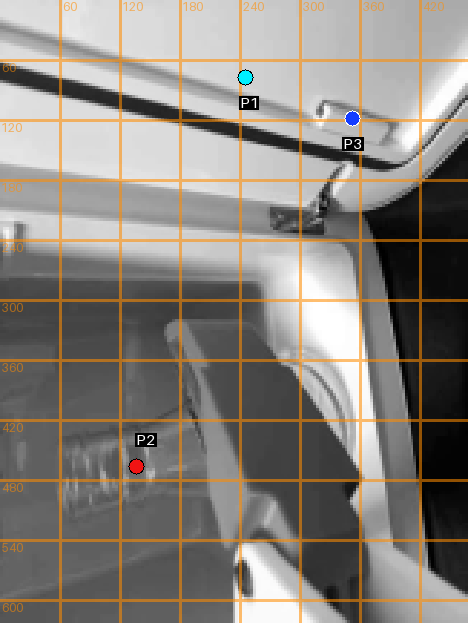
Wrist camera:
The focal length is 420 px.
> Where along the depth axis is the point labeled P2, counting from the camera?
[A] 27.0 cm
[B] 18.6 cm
[B]
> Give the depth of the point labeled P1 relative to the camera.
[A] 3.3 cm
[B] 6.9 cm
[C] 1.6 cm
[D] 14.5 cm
[D]
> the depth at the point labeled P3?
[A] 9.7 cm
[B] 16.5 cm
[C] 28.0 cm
[B]
